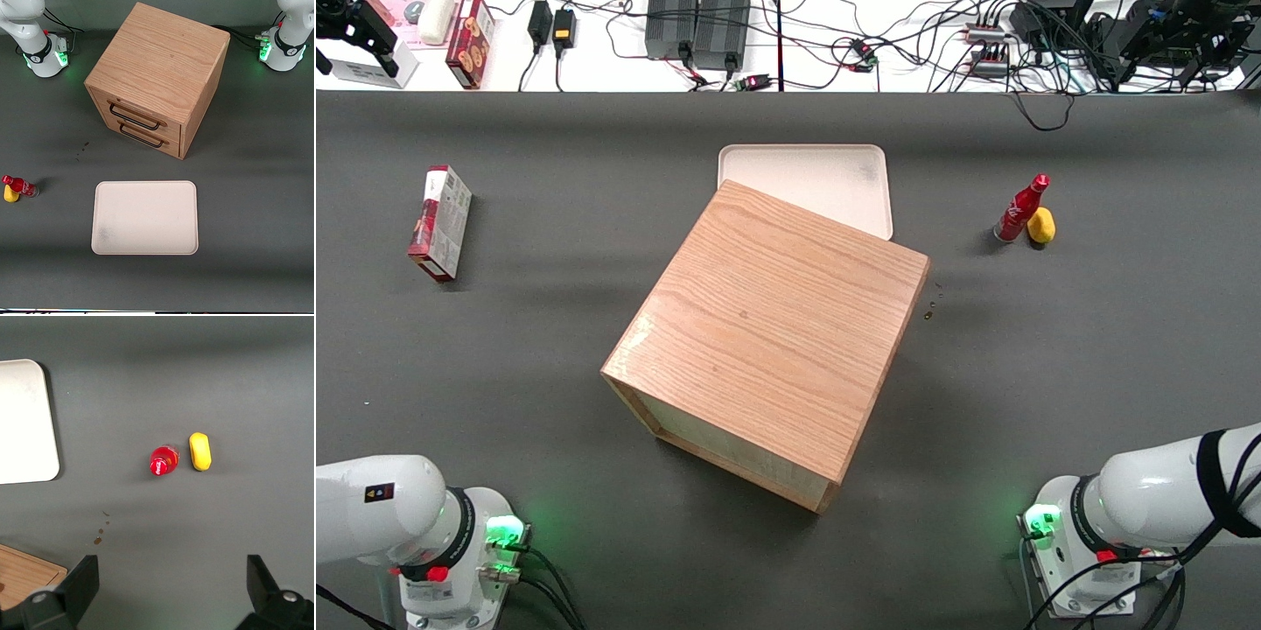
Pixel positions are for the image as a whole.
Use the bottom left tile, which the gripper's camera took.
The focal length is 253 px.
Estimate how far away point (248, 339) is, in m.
0.530
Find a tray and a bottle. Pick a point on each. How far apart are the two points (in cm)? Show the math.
Tray: at (12, 420), depth ≈ 56.7 cm
Bottle: at (164, 460), depth ≈ 40.4 cm
Gap in the image plane ≈ 37.2 cm
Depth gap = 56.7 - 40.4 = 16.3 cm
Distance = √(gap in the image plane² + depth gap²) = √(37.2² + 16.3²) = 40.6 cm
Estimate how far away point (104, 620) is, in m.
0.654
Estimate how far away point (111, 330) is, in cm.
53.1
